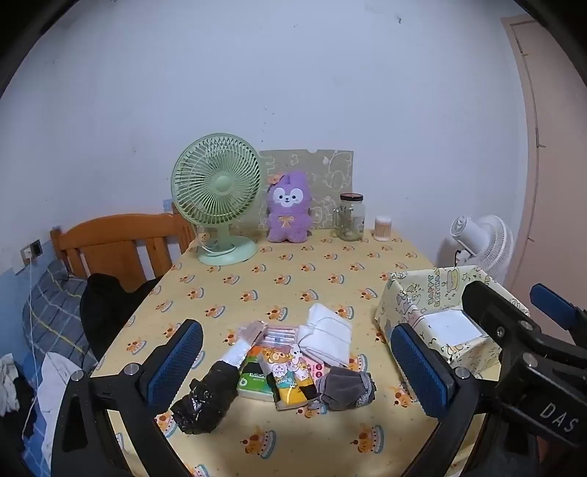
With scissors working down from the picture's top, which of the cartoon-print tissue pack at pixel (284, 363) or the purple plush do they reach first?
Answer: the purple plush
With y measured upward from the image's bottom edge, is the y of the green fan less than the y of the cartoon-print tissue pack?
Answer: no
